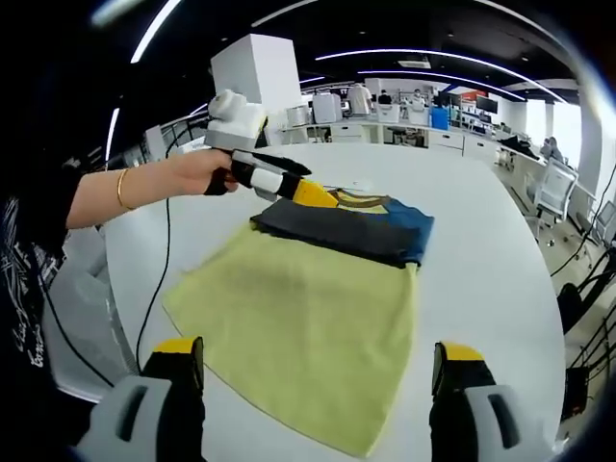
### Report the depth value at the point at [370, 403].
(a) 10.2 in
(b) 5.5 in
b

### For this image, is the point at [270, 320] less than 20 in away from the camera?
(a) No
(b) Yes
b

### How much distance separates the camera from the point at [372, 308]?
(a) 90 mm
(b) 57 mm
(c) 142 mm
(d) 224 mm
d

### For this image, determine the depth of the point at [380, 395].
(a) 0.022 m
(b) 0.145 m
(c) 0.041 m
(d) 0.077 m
b

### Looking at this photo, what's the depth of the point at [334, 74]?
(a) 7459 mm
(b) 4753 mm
b

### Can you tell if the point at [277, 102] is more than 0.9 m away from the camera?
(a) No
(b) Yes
b

